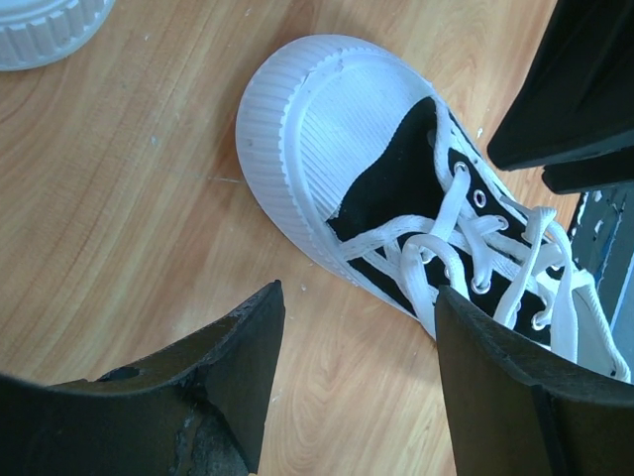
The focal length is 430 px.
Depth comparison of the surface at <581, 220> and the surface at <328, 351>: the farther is the surface at <581, 220>.
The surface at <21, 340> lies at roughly 6.0 inches from the camera.
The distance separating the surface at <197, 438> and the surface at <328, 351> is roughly 6.0 inches.
